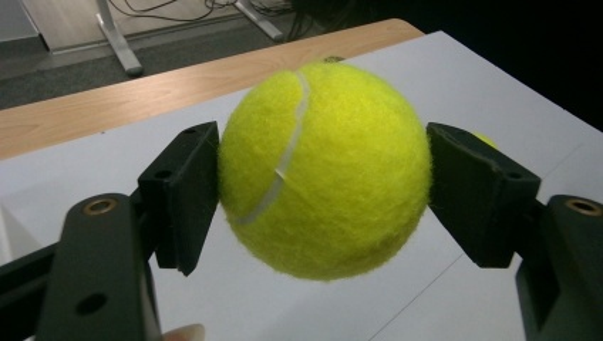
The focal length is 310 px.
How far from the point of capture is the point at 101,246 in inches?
2.40

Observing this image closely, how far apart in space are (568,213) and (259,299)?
0.213 m

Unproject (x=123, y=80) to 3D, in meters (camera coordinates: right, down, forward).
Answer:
(-0.838, -0.426, 1.440)

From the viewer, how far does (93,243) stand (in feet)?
0.202

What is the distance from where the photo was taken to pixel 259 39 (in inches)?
74.16

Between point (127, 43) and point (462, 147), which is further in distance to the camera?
point (127, 43)

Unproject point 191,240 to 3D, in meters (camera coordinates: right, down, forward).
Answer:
(-0.029, 0.019, 0.082)

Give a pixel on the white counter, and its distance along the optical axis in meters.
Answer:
[498, 85], 0.517 meters

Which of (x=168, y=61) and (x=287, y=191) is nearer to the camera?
(x=287, y=191)

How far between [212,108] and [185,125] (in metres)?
0.041

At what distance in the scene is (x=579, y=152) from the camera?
1.414ft

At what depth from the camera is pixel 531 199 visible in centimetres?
7.6

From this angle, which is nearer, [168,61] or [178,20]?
[168,61]

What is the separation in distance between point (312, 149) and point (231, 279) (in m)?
0.197

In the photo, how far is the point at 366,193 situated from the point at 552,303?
0.150 ft

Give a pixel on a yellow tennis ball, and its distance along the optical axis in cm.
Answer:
[323, 171], 7.9 cm

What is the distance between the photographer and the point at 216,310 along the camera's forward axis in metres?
0.229

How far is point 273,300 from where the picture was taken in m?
0.240

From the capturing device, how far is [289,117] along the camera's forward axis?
0.276 ft
